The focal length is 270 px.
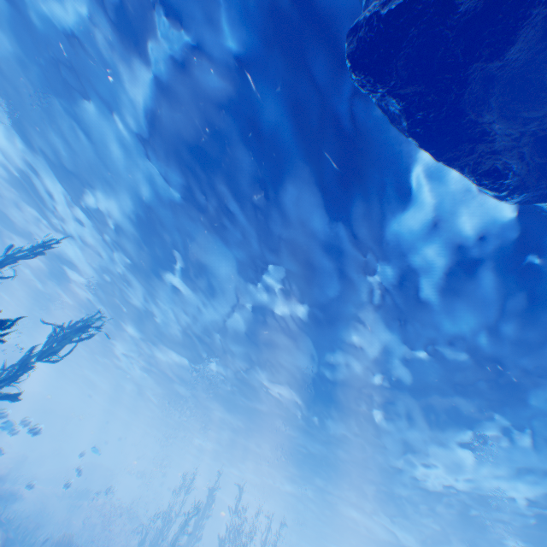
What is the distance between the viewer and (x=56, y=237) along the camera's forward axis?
1852cm

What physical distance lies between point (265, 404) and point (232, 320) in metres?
9.06

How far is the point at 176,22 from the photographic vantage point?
7.73 metres

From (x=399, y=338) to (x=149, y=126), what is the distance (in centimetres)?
1281

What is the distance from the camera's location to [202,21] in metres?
7.45

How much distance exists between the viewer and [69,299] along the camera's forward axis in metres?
24.8

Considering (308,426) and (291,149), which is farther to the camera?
(308,426)

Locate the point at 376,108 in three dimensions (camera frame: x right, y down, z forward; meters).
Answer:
(2.65, -4.23, 7.03)

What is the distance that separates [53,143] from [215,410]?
24231mm

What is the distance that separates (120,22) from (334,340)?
14099 millimetres

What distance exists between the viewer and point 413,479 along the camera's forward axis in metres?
18.3

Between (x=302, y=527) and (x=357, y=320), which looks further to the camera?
(x=302, y=527)

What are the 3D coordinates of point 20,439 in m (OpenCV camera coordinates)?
(-36.80, 24.14, 39.72)

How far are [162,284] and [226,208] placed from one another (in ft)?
26.1

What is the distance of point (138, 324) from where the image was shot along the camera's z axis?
21.7 meters

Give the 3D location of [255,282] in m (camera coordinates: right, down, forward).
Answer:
(-0.83, 0.42, 12.95)

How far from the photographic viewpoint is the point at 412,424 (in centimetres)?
1460

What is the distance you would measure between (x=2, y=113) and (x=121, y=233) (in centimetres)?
749

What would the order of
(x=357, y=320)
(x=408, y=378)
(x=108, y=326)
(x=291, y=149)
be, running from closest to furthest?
(x=291, y=149) → (x=357, y=320) → (x=408, y=378) → (x=108, y=326)

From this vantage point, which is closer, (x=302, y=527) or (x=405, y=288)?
(x=405, y=288)

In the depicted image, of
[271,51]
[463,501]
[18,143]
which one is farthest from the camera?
[463,501]

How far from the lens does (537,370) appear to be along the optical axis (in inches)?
379

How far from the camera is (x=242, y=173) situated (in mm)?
9766
